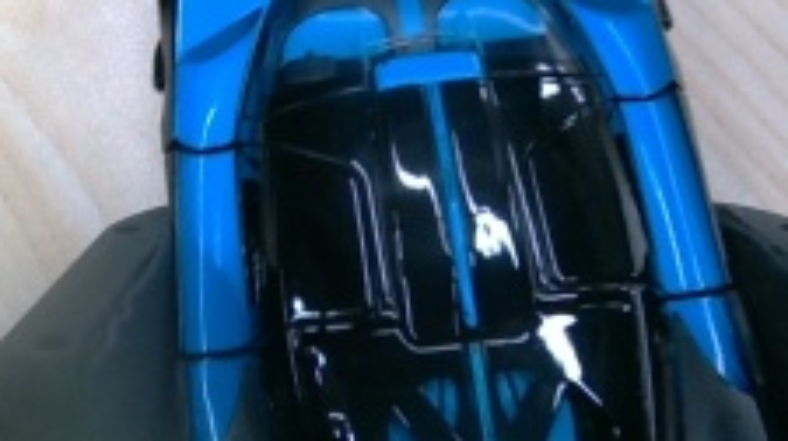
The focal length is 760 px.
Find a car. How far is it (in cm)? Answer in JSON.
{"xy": [457, 302], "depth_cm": 7.1}
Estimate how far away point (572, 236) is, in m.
0.074
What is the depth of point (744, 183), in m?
0.114
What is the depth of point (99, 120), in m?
0.119
